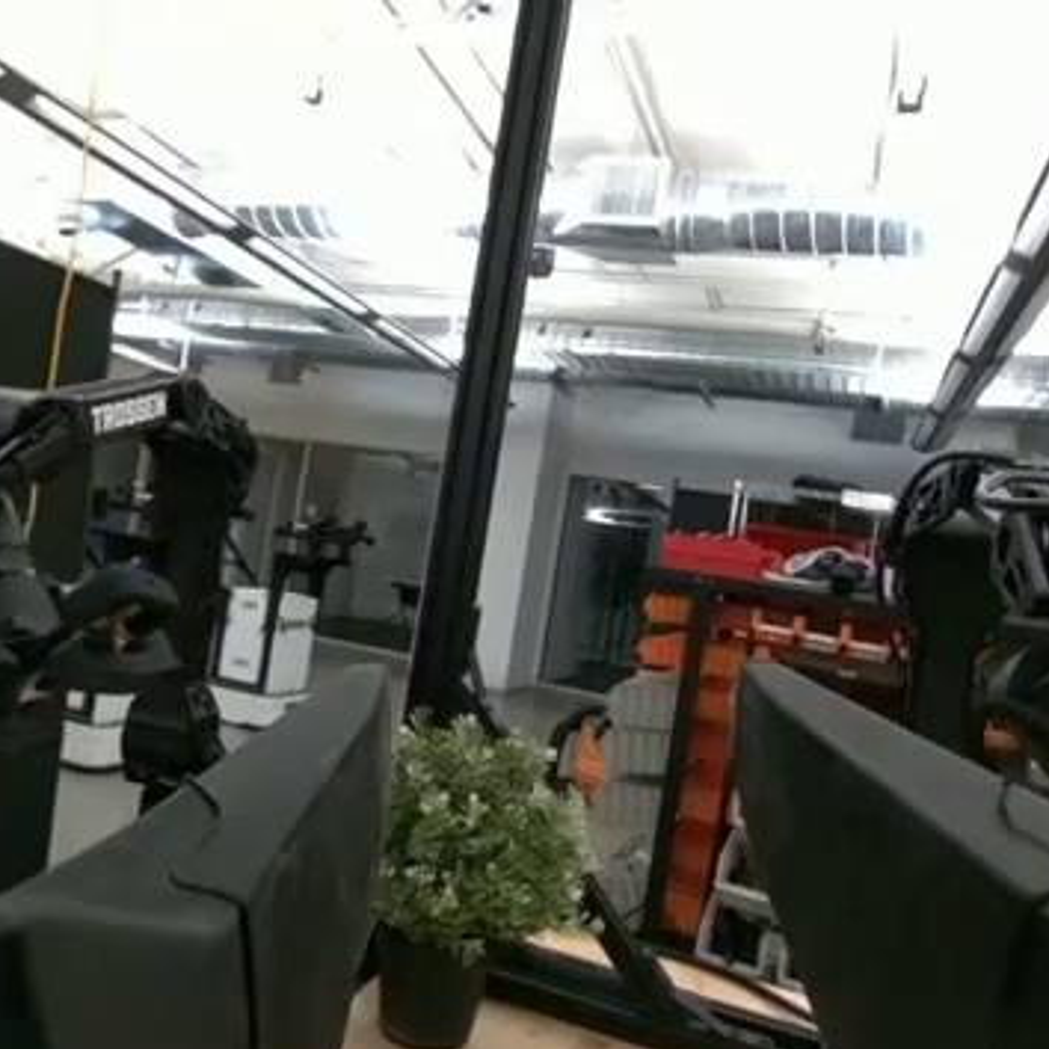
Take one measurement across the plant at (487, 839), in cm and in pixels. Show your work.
Actual span ~ 13.3 cm
Endpoints: (472, 959), (500, 742)
Span in pixels = sqrt((500 - 472)**2 + (959 - 742)**2) = 219 px
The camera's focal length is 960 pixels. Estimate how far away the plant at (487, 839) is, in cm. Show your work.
Distance from the camera = focal length * actual span / span in pixels = 960 * 13.3 / 219 = 58.3 cm
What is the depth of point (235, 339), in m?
5.530
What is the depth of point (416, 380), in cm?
539.0
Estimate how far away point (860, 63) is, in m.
3.260
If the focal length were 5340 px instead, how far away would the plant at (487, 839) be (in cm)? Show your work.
Distance from the camera = focal length * actual span / span in pixels = 5340 * 13.3 / 219 = 324.3 cm
